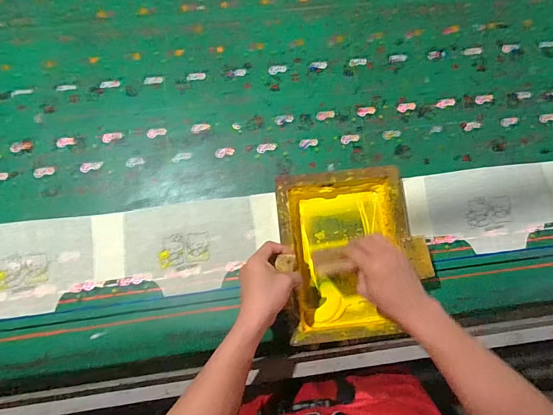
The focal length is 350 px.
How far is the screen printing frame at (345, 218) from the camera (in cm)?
57.8
